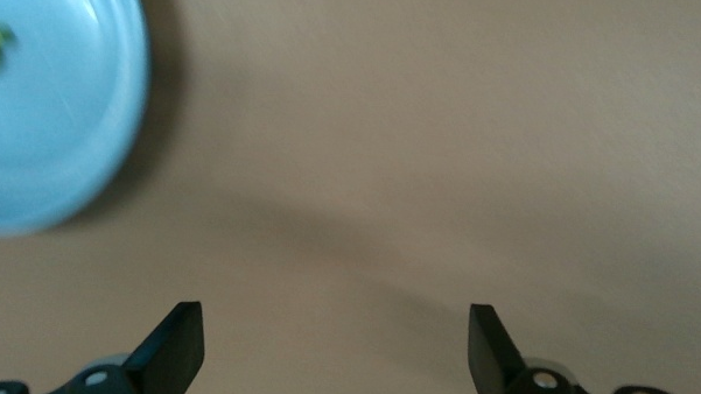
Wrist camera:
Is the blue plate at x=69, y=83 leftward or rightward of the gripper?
left
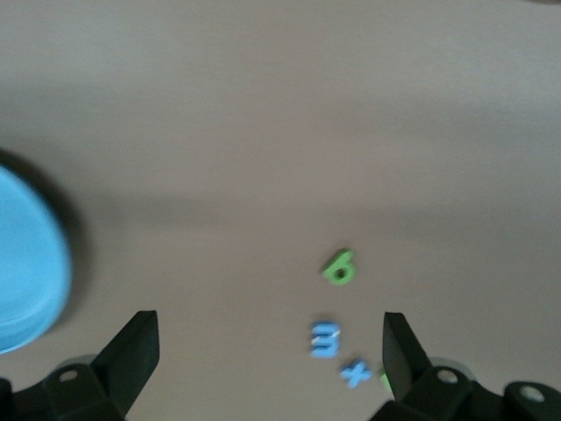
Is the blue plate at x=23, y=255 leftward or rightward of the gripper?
left
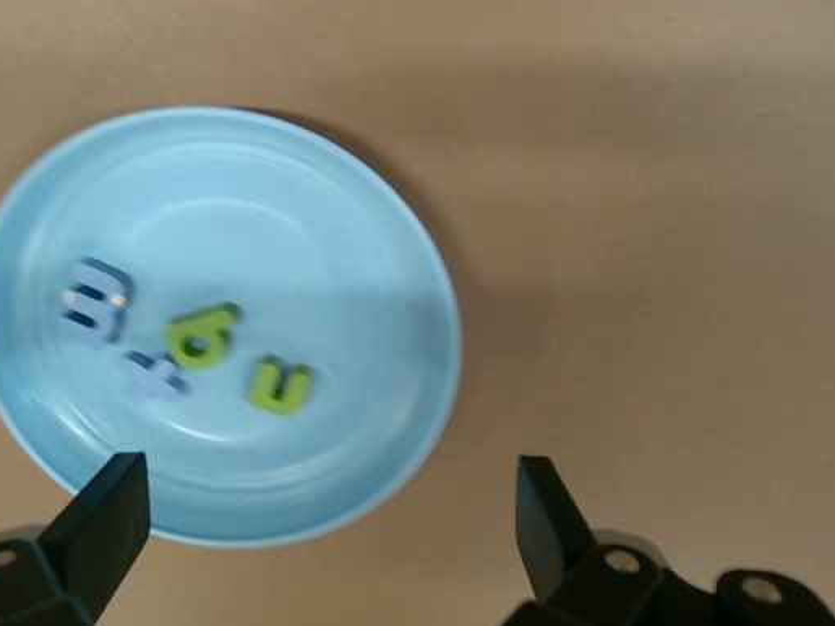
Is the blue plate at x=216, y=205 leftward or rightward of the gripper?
left
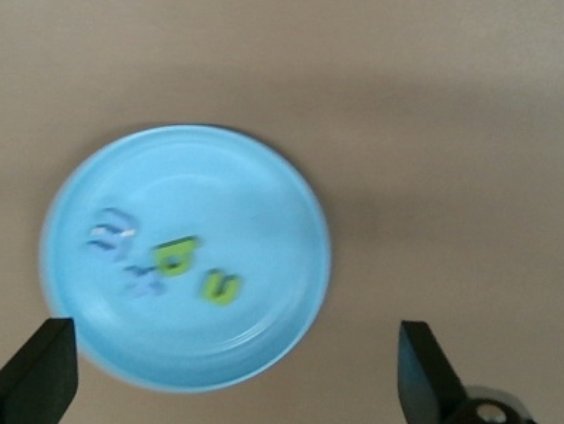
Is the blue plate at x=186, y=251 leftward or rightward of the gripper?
left
